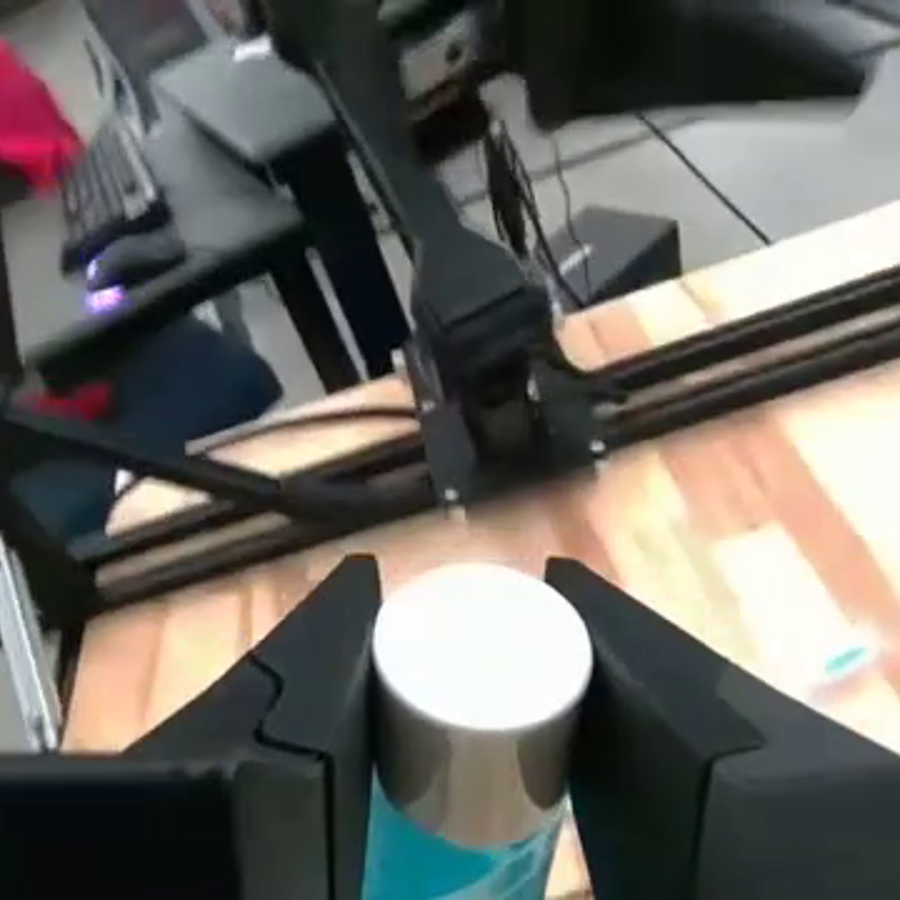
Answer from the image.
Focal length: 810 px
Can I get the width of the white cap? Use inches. 0.7 in
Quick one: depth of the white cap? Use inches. 3.2 in
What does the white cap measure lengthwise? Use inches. 1.1 in
